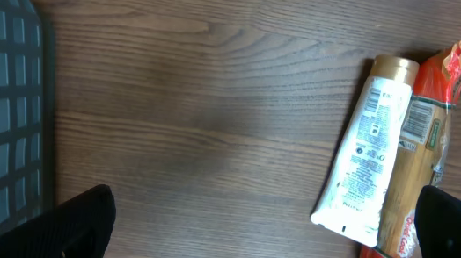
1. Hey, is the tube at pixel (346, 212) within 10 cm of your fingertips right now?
No
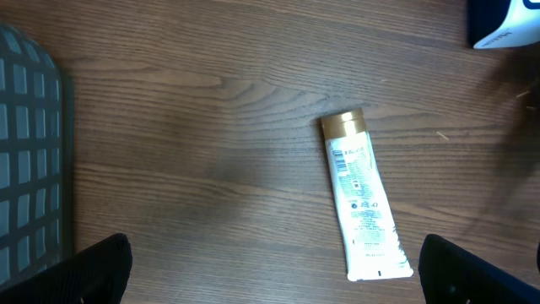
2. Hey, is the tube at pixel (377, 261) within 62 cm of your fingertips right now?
Yes
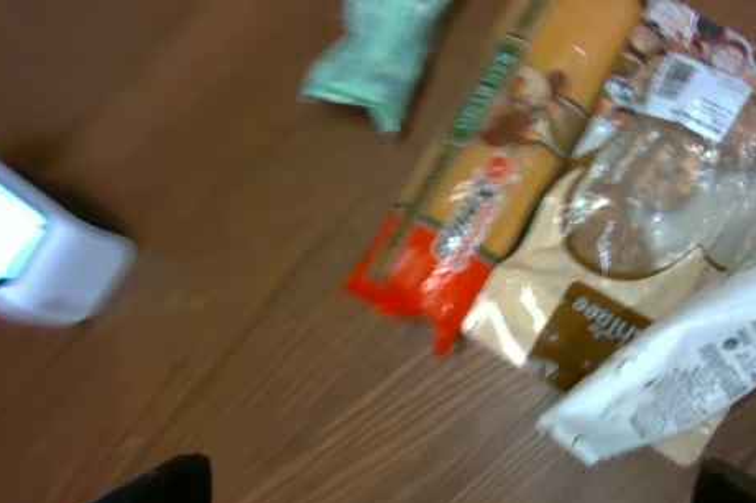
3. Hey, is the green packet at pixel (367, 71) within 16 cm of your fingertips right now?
No
